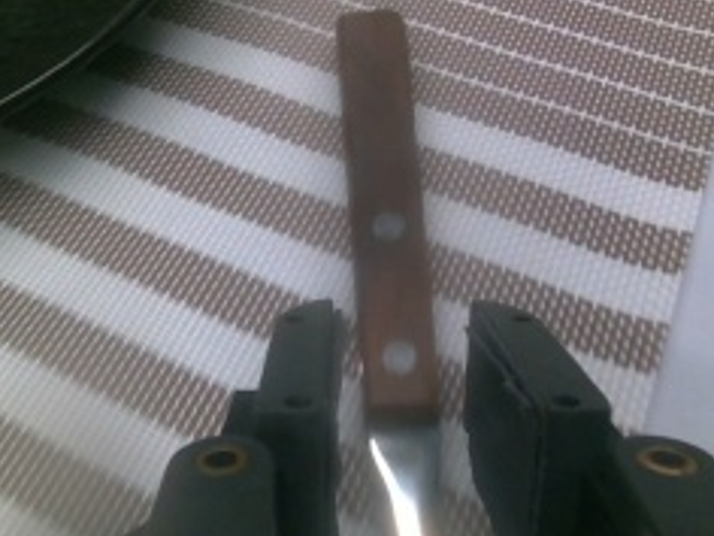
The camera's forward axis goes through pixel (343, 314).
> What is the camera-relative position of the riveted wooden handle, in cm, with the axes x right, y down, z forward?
(0.8, -3.0, 13.6)
